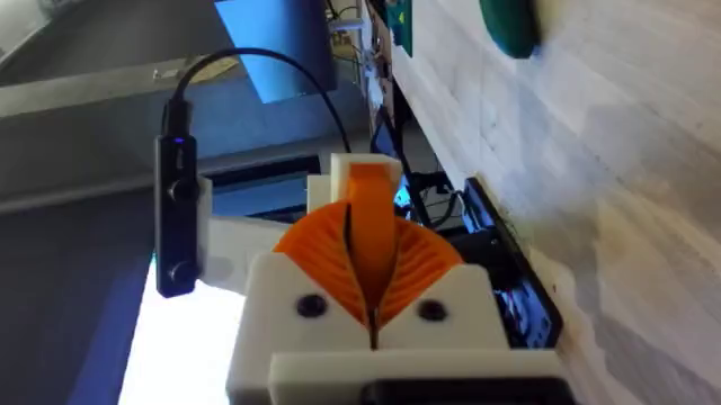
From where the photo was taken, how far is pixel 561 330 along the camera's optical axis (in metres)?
0.352

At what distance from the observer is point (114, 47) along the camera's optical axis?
10.337ft

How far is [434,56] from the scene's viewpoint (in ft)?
1.900

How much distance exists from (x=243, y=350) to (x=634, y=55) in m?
0.239

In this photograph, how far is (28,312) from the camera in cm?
227.9

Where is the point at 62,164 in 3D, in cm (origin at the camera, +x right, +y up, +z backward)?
(-212.5, 22.4, -288.2)

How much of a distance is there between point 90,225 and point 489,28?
297.8 cm

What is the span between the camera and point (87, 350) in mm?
2173

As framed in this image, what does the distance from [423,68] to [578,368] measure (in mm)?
470

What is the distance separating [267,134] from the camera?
3.171 m

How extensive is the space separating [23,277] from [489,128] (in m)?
2.957

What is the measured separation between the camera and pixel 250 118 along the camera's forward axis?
10.084 feet

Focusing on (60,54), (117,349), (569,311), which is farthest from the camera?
(60,54)

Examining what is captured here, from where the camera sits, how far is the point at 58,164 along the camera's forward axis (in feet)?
9.435

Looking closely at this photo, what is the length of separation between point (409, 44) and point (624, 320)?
55.5 centimetres

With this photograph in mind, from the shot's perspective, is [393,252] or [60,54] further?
[60,54]

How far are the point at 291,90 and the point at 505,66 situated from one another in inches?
61.15

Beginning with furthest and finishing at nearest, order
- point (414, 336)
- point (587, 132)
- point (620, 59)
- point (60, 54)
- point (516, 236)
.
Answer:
1. point (60, 54)
2. point (516, 236)
3. point (587, 132)
4. point (620, 59)
5. point (414, 336)

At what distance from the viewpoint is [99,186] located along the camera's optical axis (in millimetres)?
2978

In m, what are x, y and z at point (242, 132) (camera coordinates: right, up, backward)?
(-0.928, 0.490, -3.116)

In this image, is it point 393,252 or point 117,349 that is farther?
point 117,349

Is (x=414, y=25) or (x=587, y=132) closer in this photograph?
(x=587, y=132)

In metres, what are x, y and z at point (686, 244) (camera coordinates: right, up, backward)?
(0.163, -0.024, -0.208)
